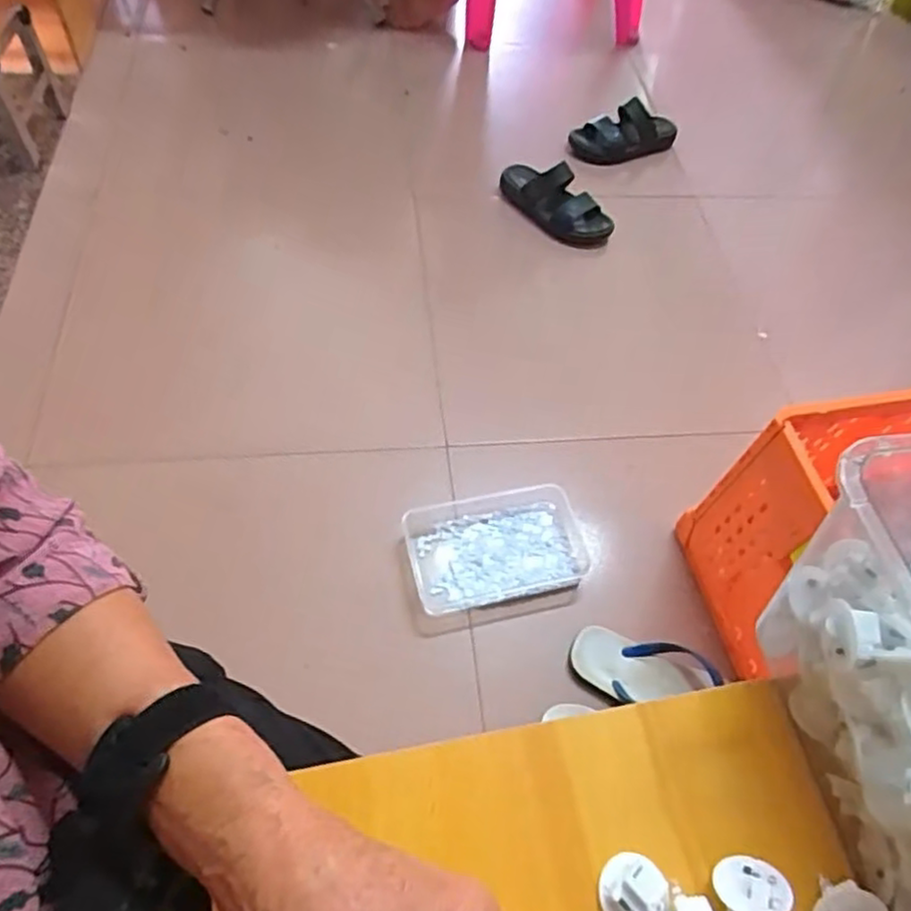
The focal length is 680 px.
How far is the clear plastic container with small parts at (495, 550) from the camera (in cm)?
93.7
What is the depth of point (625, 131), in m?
1.41
